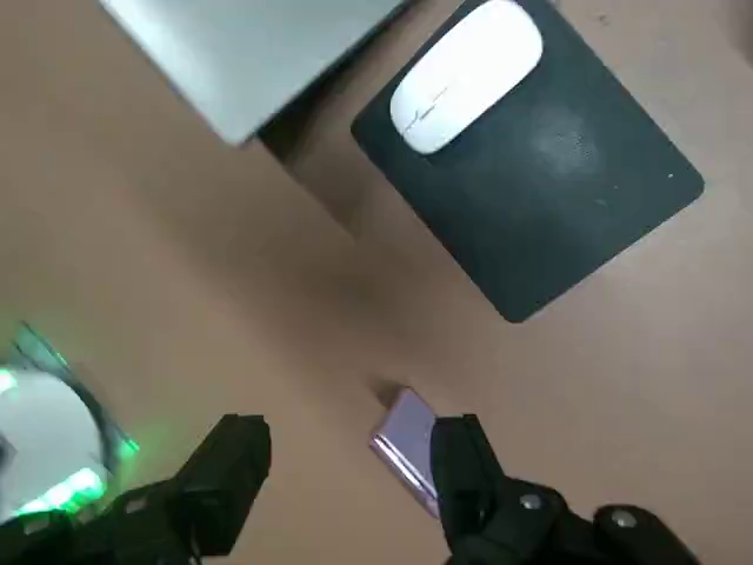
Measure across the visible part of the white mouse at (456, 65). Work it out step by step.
True size ≈ 5.8 cm
Endpoints: (437, 42), (491, 106)
Size in pixels = √((491 - 437)² + (106 - 42)²) = 84 px
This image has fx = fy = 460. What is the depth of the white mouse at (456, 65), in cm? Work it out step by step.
Distance from the camera = focal length × true size / size in pixels = 460 × 5.8 / 84 = 31.8 cm
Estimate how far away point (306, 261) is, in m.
0.404
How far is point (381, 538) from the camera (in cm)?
44.6
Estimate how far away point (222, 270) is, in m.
0.433
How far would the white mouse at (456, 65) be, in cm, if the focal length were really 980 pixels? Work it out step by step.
Distance from the camera = focal length × true size / size in pixels = 980 × 5.8 / 84 = 67.7 cm
